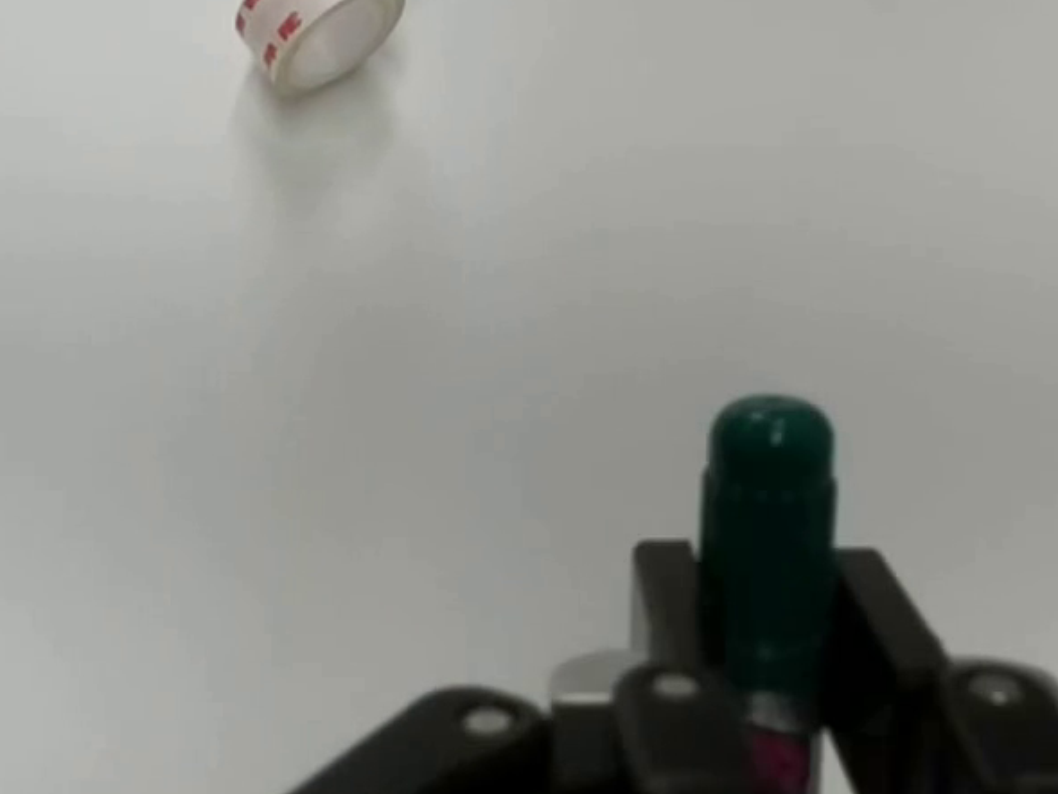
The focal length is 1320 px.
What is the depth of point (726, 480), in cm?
16.2
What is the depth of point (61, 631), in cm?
32.3
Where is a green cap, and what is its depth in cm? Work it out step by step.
Pixel: (766, 500)
Edges: (764, 691), (770, 395)
Span in pixels = √((770 - 764)² + (691 - 395)²) = 296 px
Real span ≈ 3.7 cm
Distance = focal length · real span / span in pixels = 1320 · 3.7 / 296 = 16.5 cm
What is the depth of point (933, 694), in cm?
13.0
